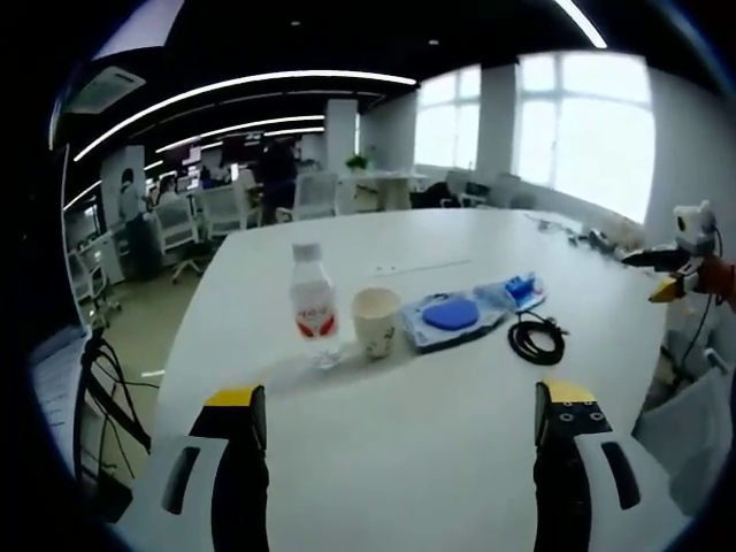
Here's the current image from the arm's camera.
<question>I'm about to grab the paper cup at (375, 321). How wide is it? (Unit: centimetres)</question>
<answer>5.1 centimetres</answer>
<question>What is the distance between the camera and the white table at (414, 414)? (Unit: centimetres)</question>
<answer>25.9 centimetres</answer>
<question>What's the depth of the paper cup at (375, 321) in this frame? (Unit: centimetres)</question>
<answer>29.7 centimetres</answer>
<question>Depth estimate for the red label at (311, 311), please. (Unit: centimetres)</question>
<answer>26.0 centimetres</answer>
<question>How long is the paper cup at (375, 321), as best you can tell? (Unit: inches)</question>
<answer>4.0 inches</answer>
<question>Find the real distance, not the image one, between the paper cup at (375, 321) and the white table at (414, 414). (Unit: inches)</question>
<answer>4.9 inches</answer>
